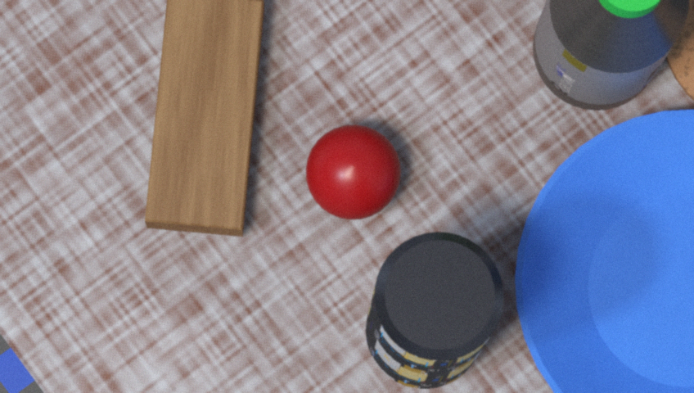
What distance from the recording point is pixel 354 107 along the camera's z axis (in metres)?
1.323

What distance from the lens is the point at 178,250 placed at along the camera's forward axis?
1311 mm

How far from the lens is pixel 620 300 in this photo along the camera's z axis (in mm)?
1308

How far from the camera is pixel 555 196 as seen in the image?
1297mm

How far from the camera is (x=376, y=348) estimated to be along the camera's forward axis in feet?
4.112

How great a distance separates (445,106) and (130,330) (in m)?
0.177

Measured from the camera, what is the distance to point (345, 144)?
4.196 feet

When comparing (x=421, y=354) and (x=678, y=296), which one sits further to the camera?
(x=678, y=296)

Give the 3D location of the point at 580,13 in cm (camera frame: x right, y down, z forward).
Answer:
(9.9, -7.7, 121.6)

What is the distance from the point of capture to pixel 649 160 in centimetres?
130.9

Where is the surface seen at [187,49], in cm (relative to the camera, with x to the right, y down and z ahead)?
(-7.2, -6.6, 130.2)

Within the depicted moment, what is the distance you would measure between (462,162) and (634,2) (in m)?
0.162

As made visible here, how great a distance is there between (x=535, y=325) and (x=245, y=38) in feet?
0.604

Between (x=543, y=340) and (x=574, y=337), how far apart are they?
0.058 ft

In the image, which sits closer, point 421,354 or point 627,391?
point 421,354

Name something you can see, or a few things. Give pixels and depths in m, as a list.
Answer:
- block (205, 116): 1.297 m

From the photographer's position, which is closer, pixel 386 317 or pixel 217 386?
pixel 386 317

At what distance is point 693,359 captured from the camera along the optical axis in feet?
4.278
